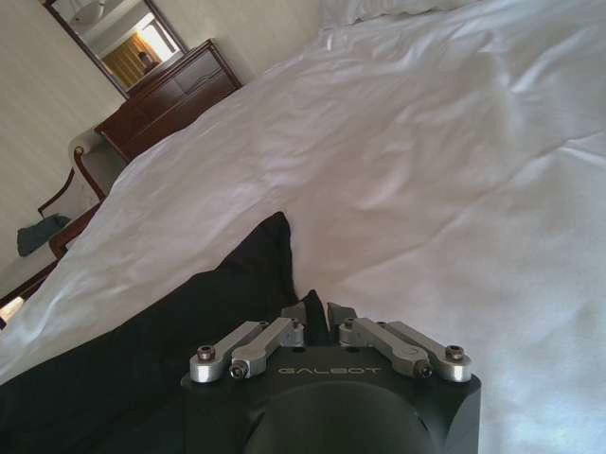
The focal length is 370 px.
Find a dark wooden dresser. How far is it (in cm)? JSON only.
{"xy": [163, 106], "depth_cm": 288.7}
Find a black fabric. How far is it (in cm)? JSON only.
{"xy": [106, 396], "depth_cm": 32.0}
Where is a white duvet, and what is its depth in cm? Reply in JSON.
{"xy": [428, 147], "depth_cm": 33.5}
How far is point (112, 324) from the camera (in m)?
0.486
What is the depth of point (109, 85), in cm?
315.4
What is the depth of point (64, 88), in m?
3.119
